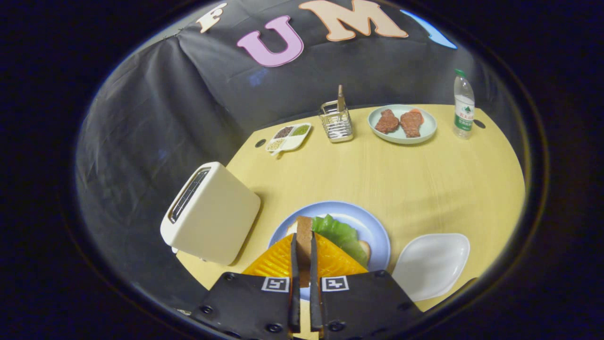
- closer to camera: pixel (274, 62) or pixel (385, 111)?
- pixel (385, 111)
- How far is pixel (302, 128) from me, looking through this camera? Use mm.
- 541 mm
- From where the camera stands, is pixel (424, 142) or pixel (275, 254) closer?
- pixel (275, 254)
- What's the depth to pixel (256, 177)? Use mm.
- 476 mm
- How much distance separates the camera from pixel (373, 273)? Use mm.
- 63 mm
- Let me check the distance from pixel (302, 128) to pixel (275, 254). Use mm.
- 515 mm
